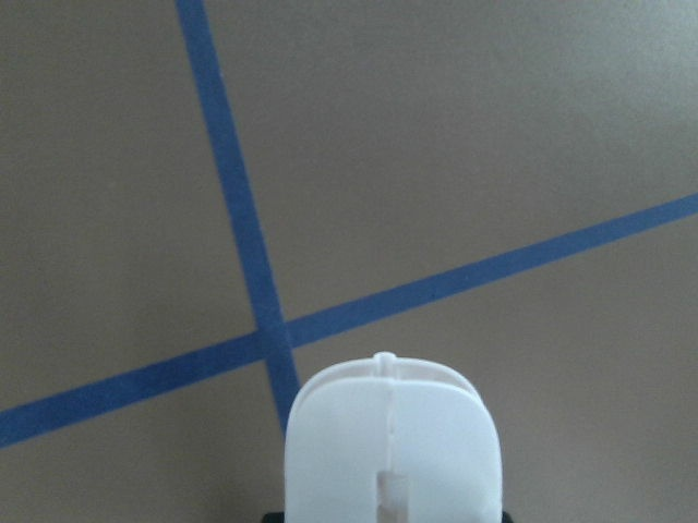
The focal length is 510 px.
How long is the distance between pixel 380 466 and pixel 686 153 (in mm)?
252

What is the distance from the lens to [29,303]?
0.502 feet

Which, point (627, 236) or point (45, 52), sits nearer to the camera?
point (45, 52)

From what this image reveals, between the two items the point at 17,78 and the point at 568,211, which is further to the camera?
the point at 568,211

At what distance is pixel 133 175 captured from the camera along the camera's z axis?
0.167 metres

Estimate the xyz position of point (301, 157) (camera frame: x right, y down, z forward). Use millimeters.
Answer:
(-18, -40, 189)

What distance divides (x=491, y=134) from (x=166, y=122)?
134 millimetres

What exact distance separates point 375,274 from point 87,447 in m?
0.111

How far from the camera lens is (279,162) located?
18.6 centimetres

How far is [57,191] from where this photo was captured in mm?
159

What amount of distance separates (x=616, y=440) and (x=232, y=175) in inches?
8.05

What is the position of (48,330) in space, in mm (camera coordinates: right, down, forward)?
(-92, 20, 154)

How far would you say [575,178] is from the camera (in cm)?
23.7

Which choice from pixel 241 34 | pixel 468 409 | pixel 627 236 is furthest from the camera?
pixel 627 236

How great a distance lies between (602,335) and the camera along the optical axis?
233mm

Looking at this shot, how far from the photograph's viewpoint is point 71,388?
0.508 feet

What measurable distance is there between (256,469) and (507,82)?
191mm

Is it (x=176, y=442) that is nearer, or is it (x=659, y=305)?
(x=176, y=442)

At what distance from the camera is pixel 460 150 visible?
0.706ft

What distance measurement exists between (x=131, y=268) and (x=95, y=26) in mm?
82

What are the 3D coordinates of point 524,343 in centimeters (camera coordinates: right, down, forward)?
(7.4, 3.4, 21.6)

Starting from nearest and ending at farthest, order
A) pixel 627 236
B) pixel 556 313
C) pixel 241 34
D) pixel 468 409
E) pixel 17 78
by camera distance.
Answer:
1. pixel 468 409
2. pixel 17 78
3. pixel 241 34
4. pixel 556 313
5. pixel 627 236

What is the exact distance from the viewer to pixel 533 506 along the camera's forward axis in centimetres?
21.0
